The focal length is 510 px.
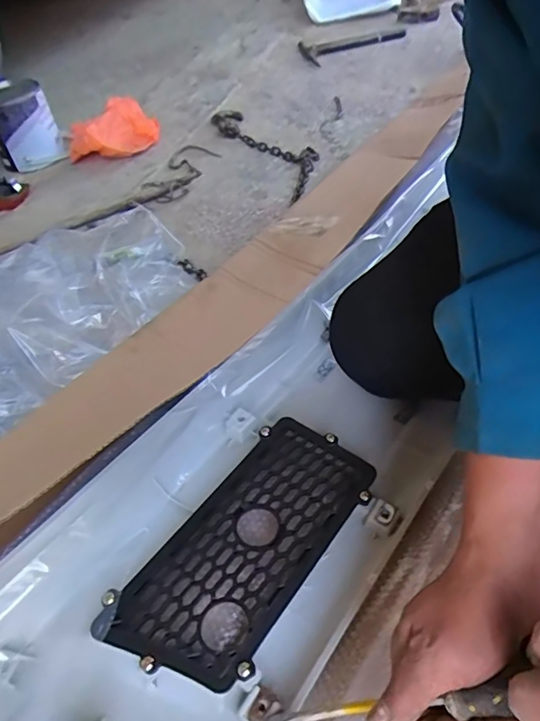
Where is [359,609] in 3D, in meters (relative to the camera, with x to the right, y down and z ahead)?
(0.076, 0.210, 0.434)

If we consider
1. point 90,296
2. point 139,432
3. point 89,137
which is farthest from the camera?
point 89,137

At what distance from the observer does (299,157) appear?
1088 mm

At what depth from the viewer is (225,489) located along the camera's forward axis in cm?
50.9

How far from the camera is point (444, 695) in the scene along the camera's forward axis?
0.305 meters

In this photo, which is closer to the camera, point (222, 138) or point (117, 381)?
point (117, 381)

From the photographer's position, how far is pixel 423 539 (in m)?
0.462

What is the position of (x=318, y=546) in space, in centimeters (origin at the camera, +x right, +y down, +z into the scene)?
(4.4, 16.9, 46.8)

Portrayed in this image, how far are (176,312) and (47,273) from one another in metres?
0.289

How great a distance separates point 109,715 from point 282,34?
1.732 metres

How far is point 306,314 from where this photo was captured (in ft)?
2.125

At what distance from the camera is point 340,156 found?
1.087m

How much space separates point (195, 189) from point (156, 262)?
29.0 centimetres

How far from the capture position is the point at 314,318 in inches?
26.15

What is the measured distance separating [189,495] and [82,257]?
46.4 cm

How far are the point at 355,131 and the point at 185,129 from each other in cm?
38.8

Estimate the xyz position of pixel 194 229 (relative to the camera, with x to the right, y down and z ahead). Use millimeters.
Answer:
(-142, -246, 967)

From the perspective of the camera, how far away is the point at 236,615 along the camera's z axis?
452 millimetres

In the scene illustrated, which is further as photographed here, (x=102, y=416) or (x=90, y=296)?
(x=90, y=296)

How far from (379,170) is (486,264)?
49.8cm

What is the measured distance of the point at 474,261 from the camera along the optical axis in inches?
13.47

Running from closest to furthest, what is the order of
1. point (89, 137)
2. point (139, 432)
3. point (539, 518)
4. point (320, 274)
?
point (539, 518)
point (139, 432)
point (320, 274)
point (89, 137)

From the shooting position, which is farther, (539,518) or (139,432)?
(139,432)
